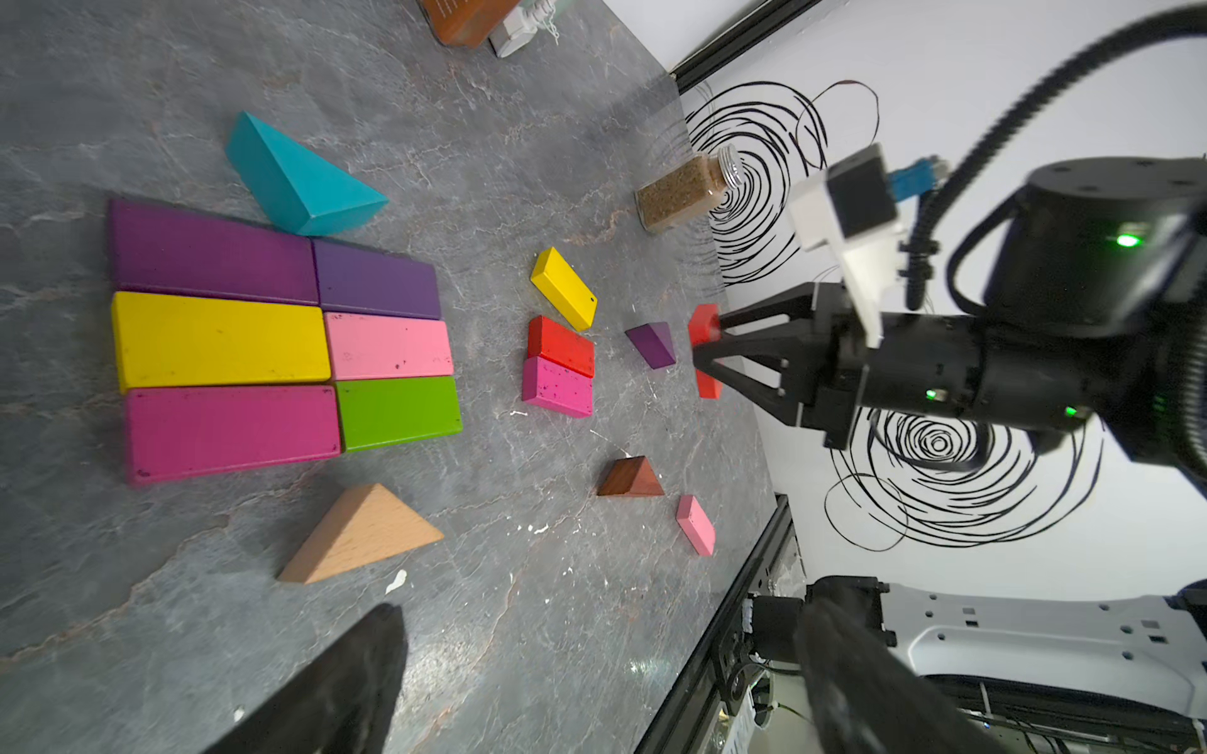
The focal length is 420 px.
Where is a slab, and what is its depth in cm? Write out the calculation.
Location: (195, 430)
Edge pixels: (230, 387), (234, 471)
Apparent span = sqrt((234 - 230)^2 + (471 - 387)^2) = 84 px
True span: about 2.9 cm
Distance from the camera = focal length * true span / apparent span = 420 * 2.9 / 84 = 14.5 cm
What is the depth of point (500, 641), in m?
0.239
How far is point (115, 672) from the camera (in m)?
0.129
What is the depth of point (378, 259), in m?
0.209
